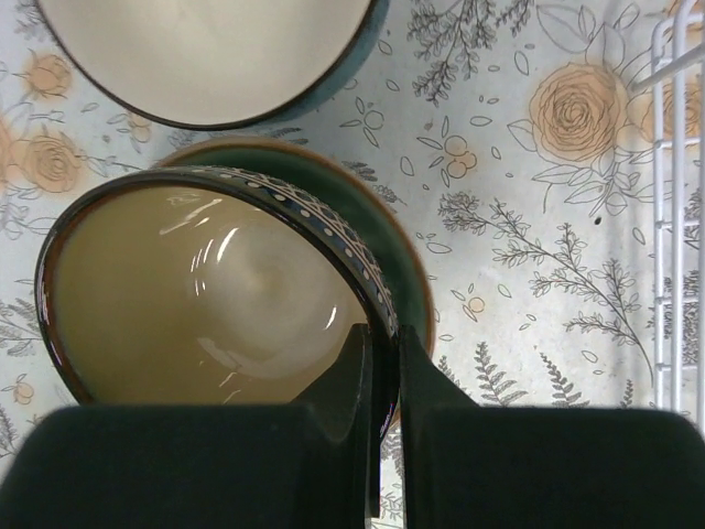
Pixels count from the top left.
Input: distance from camera to the spot at pixel 635,235?
A: 13.1 cm B: 19.4 cm
Output: B
Input: I'm trying to figure out if the spot at pixel 336,248 or the spot at pixel 220,54 is closer to the camera. Which?
A: the spot at pixel 336,248 B: the spot at pixel 220,54
Output: A
Input: how far apart the spot at pixel 516,401 and the spot at pixel 228,387
A: 13.3 cm B: 34.2 cm C: 8.3 cm D: 21.4 cm
Output: A
Input: dist the spot at pixel 220,54 to the spot at pixel 568,494?
A: 10.2 cm B: 28.3 cm C: 6.1 cm D: 17.0 cm
Output: D
